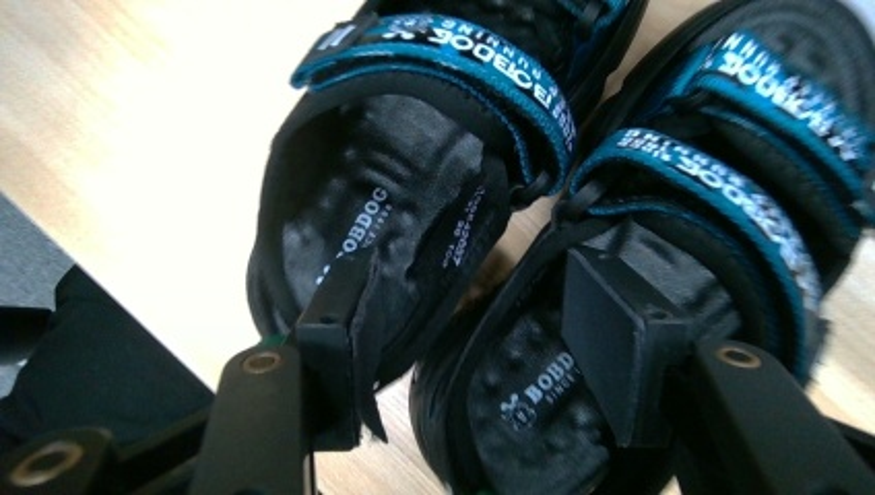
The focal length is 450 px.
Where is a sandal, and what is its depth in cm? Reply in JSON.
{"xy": [424, 141], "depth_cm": 12.2}
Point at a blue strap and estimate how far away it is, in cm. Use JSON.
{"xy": [638, 149], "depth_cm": 10.9}
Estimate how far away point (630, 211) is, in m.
0.095
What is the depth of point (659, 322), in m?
0.068
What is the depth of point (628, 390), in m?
0.073
